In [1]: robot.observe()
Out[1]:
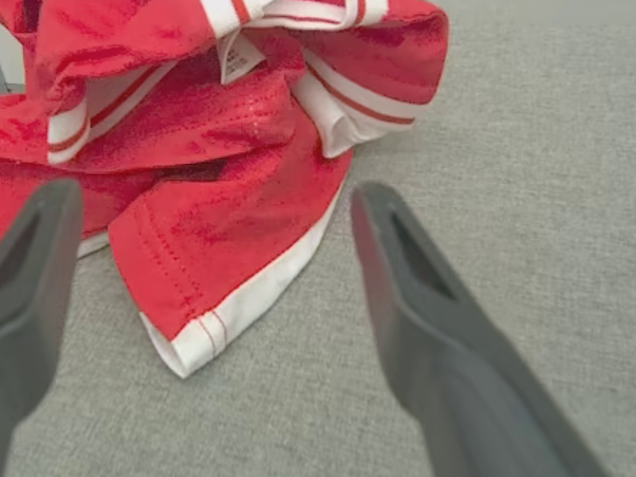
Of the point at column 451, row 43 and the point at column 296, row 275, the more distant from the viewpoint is the point at column 451, row 43.
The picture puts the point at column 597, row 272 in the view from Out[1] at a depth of 24 cm.
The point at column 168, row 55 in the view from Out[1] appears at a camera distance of 21 cm.
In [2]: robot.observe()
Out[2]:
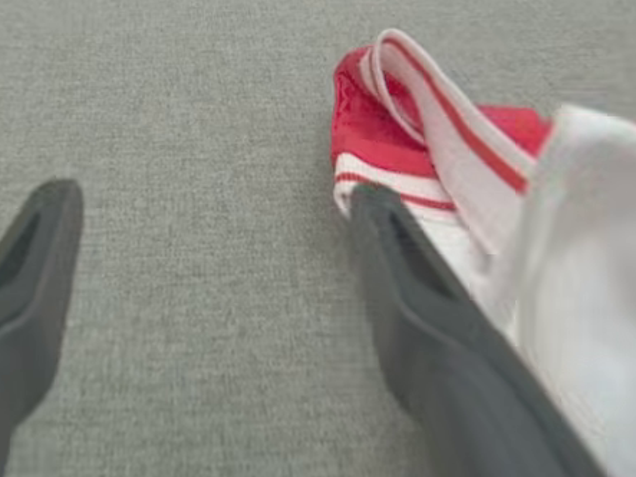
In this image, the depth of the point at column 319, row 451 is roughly 15 cm.
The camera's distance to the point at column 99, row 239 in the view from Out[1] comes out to 26 cm.
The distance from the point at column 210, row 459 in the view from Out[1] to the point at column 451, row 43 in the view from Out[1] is 26 cm.
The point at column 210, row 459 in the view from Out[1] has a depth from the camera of 20 cm.
